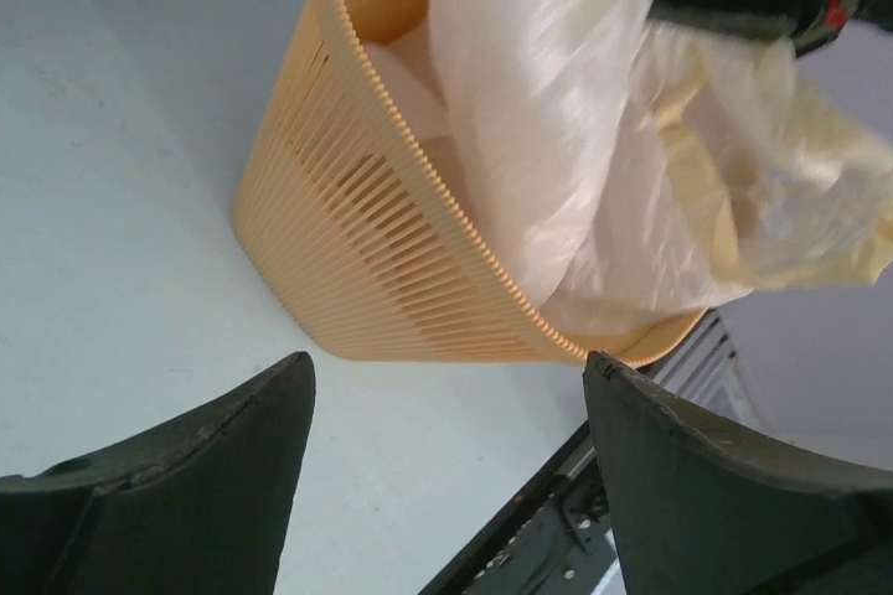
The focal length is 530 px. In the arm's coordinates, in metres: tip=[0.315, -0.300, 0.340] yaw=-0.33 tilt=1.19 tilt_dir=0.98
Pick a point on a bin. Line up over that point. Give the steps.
Bin: at (385, 248)
Where the gripper would land: (228, 405)
Offset right in the picture ≈ 0.026 m
Offset up in the picture ≈ 0.068 m
Picture right, in the arm's axes = (cos(yaw), sin(yaw)) = (cos(-0.33), sin(-0.33)) = (0.946, -0.324)
Picture up, in the arm's axes = (-sin(yaw), cos(yaw)) = (0.324, 0.946)
Move = offset right × picture right + offset up × picture up = 0.026 × (0.946, -0.324) + 0.068 × (0.324, 0.946) = (0.047, 0.056) m
Goal = tip + move = (0.315, -0.300) + (0.047, 0.056) = (0.362, -0.244) m
Distance to move = √(0.047² + 0.056²) = 0.073 m
Already lined up (within 0.02 m)? 0.073 ≥ 0.02, so no
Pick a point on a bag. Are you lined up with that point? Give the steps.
Bag: at (670, 161)
Where the gripper would land: (228, 405)
Offset right in the picture ≈ 0.144 m
Offset up in the picture ≈ 0.112 m
Picture right, in the arm's axes = (cos(yaw), sin(yaw)) = (cos(-0.33), sin(-0.33)) = (0.946, -0.324)
Picture up, in the arm's axes = (-sin(yaw), cos(yaw)) = (0.324, 0.946)
Move = offset right × picture right + offset up × picture up = 0.144 × (0.946, -0.324) + 0.112 × (0.324, 0.946) = (0.173, 0.059) m
Goal = tip + move = (0.315, -0.300) + (0.173, 0.059) = (0.488, -0.241) m
Distance to move = √(0.173² + 0.059²) = 0.183 m
Lined up (within 0.02 m)? 0.183 ≥ 0.02, so no
